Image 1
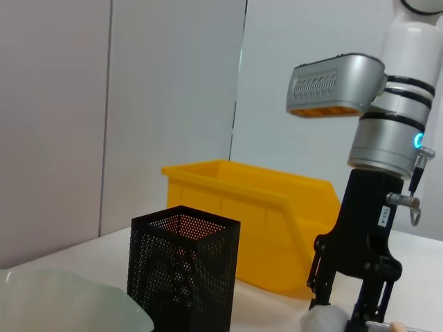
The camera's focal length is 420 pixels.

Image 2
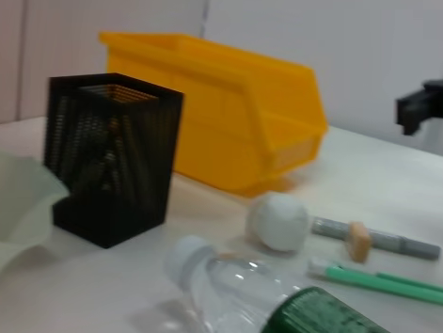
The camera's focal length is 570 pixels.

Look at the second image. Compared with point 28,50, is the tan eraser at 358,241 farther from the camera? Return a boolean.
False
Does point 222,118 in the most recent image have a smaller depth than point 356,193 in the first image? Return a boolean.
False
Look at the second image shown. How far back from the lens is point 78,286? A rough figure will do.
About 0.37 m
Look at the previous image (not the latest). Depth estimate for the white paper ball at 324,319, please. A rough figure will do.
About 0.37 m
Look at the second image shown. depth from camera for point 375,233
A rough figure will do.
About 0.50 m
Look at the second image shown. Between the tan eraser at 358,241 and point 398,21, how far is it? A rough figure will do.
About 0.53 m
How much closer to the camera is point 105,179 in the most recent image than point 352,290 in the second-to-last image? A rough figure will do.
0.12 m
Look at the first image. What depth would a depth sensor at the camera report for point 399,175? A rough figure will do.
About 0.35 m
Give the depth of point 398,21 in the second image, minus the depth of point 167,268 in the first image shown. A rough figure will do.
0.53 m
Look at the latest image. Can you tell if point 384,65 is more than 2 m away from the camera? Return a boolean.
False
